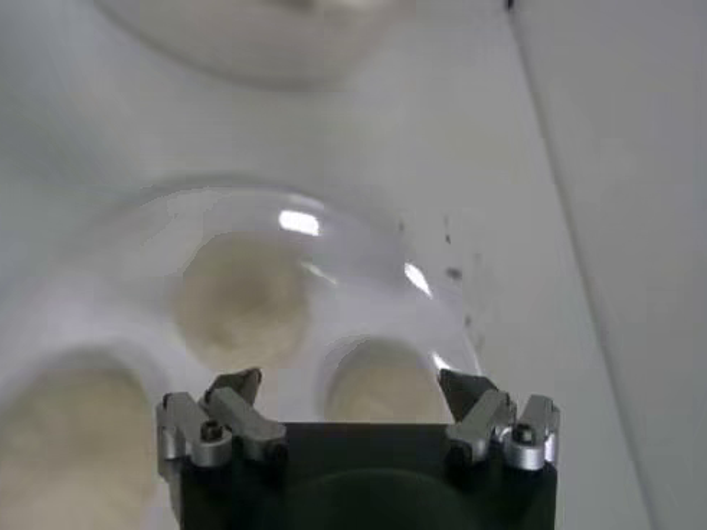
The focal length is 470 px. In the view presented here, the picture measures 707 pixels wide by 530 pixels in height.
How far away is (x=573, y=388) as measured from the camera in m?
0.398

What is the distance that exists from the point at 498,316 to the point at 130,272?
0.895 feet

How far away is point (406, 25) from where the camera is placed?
40.5 centimetres

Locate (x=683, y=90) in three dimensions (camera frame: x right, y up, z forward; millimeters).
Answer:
(247, 131, 365)

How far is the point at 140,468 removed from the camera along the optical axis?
0.815 ft

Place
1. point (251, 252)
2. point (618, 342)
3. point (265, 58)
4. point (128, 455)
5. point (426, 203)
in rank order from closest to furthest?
point (128, 455) → point (251, 252) → point (265, 58) → point (426, 203) → point (618, 342)

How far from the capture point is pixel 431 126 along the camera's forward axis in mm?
393

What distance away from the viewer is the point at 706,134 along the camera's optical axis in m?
0.351

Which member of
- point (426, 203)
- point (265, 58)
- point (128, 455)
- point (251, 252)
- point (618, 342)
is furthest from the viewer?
point (618, 342)

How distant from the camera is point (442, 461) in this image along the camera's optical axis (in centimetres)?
14.9

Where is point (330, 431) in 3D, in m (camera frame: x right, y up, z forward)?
(-0.008, -0.057, 0.161)

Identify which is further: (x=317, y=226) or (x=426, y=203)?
(x=426, y=203)

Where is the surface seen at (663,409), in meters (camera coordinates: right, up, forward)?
(0.243, -0.114, 0.380)

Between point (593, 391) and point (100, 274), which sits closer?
point (100, 274)

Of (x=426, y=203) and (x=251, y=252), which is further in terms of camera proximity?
(x=426, y=203)

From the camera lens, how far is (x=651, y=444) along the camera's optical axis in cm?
38.9

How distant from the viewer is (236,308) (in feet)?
0.953

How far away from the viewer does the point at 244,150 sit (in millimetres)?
320

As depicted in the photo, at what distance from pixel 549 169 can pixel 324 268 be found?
248 millimetres

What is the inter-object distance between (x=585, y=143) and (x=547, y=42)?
0.382ft

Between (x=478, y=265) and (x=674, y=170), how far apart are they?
163mm

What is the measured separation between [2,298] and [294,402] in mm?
172

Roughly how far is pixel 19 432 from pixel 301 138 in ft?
0.810
